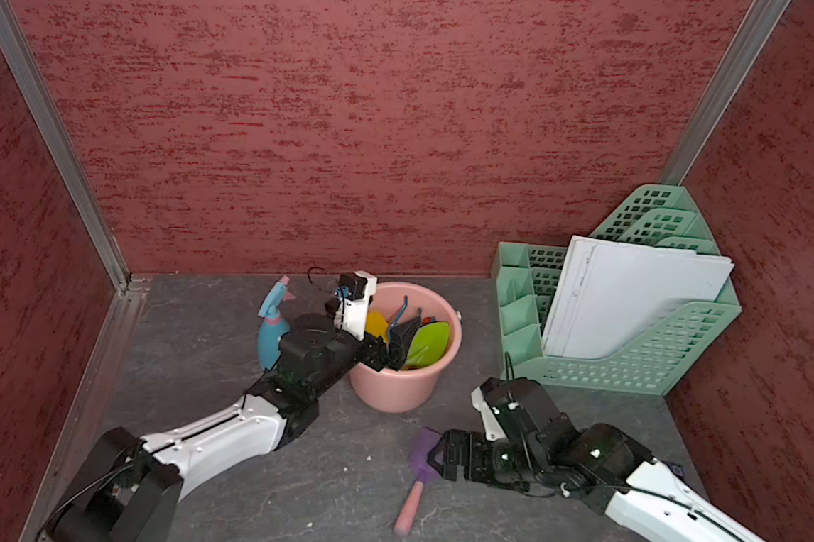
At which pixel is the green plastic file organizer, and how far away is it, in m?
(659, 345), 0.928 m
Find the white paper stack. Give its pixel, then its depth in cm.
(601, 287), 92.8 cm
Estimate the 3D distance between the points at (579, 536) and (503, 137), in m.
0.73
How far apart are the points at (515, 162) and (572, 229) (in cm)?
24.6
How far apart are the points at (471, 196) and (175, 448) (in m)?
0.83
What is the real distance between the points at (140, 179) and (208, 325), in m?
0.34
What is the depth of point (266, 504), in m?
0.89
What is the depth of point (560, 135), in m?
0.98
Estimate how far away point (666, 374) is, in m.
0.99
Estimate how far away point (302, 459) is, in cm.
94.6
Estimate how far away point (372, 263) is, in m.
1.24
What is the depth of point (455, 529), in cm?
86.8
